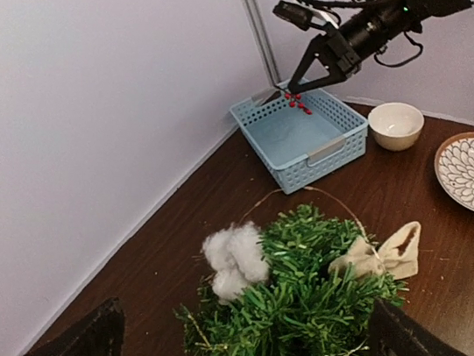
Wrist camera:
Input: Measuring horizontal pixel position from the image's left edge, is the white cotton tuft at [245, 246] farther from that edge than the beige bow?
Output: no
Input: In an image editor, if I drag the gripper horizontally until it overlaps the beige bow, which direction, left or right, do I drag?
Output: right
